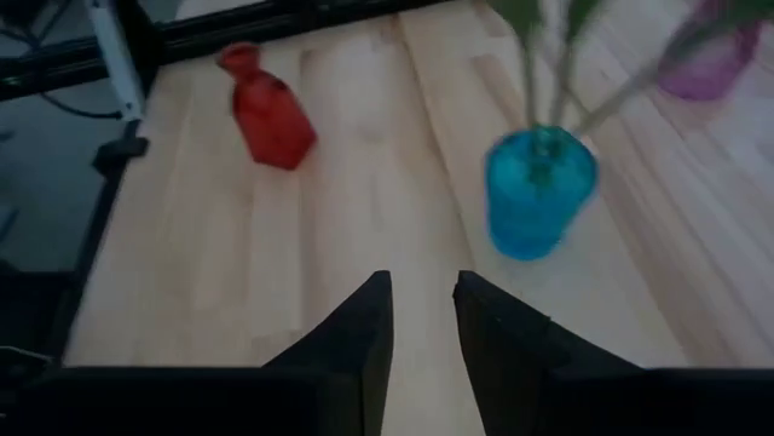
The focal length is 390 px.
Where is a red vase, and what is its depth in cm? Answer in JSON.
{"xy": [267, 115], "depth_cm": 34.6}
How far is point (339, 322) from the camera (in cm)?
7.3
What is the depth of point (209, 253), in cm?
34.0
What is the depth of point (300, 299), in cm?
30.2
